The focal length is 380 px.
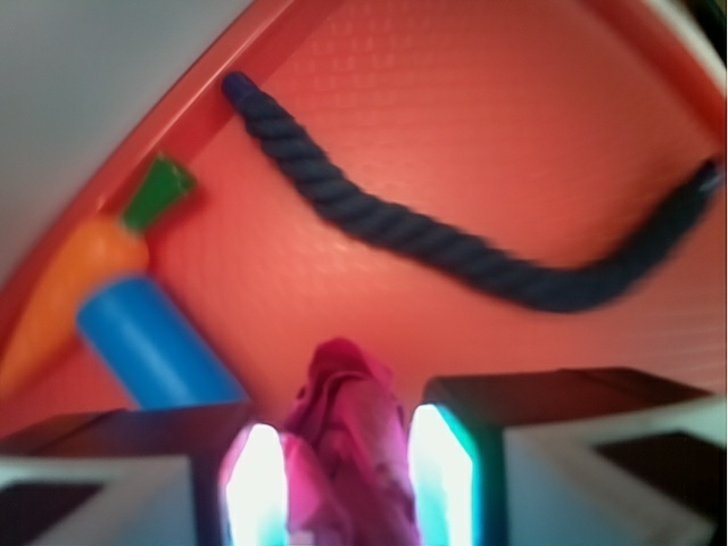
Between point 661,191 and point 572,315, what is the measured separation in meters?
0.067

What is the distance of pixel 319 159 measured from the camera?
0.144 m

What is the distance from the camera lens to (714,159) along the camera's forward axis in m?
0.148

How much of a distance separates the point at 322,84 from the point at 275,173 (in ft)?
0.140

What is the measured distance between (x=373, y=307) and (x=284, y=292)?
3.7cm

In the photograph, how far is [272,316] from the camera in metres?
0.156

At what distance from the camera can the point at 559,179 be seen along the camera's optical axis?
0.505 feet

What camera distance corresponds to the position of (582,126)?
153 millimetres

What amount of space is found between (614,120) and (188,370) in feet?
0.659

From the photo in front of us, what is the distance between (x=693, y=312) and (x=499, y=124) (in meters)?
0.119

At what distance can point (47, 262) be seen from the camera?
0.151m

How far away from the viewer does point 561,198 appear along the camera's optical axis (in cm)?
15.4

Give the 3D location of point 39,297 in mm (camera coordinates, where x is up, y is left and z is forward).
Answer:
(-8, 125, 144)

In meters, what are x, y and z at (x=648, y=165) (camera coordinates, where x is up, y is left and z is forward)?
(0.049, -0.131, 0.151)

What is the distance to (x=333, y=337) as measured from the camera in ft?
0.509

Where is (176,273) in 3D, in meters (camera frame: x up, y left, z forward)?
(0.002, 0.071, 0.157)

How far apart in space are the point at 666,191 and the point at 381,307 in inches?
5.24

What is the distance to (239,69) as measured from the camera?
14.8 cm
